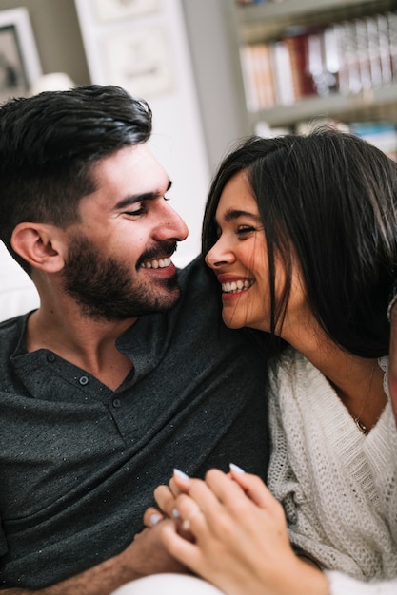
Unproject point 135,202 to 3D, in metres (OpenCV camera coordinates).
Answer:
(-0.13, -0.19, 1.21)

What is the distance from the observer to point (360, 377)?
1179 mm

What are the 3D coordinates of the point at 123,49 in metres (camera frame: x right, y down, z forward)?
(-0.41, -1.35, 3.26)

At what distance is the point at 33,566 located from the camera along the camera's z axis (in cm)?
114

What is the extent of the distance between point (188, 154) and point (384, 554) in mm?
2660

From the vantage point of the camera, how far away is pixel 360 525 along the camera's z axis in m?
1.08

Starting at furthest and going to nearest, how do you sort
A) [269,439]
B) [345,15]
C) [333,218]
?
[345,15] → [269,439] → [333,218]

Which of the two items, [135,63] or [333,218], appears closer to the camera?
[333,218]

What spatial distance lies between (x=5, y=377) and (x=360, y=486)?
724 millimetres

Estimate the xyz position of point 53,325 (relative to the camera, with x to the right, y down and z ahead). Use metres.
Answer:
(-0.31, 0.06, 1.29)

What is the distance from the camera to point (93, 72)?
10.8 feet

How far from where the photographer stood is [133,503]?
1.17 metres

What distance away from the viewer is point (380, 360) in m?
1.16

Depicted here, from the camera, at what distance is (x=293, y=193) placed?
109 cm

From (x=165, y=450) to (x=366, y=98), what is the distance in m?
2.43

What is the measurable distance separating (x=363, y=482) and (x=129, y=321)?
582 mm

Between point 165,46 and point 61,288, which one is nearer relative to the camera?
point 61,288

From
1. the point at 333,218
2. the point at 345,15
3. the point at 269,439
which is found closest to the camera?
the point at 333,218

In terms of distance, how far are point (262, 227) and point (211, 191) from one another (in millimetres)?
183

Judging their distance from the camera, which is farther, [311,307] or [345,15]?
[345,15]

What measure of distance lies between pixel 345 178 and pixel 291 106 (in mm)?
2185

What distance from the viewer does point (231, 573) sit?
893 mm

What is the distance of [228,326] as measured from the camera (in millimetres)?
1164
